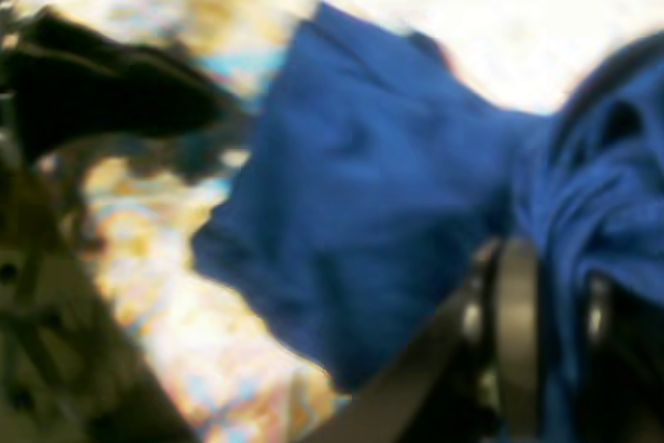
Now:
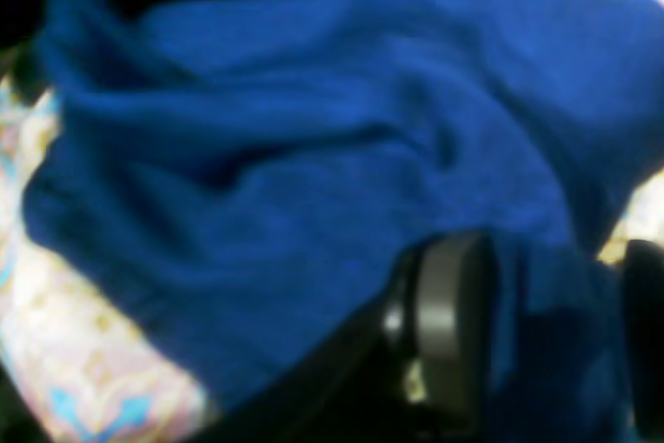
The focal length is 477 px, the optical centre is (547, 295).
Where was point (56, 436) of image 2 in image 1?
[189, 411]
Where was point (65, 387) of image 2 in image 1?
[201, 376]
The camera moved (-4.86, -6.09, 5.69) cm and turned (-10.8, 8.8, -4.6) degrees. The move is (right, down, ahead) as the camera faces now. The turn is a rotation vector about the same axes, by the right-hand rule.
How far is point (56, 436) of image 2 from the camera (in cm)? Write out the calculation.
Match in image 1: (189, 411)
Lens distortion: too large to triangulate
Depth by eye ≈ 20.5 cm
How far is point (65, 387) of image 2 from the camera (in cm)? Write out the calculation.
Match in image 1: (201, 376)
Lens distortion: too large to triangulate
Depth by eye ≈ 20.1 cm
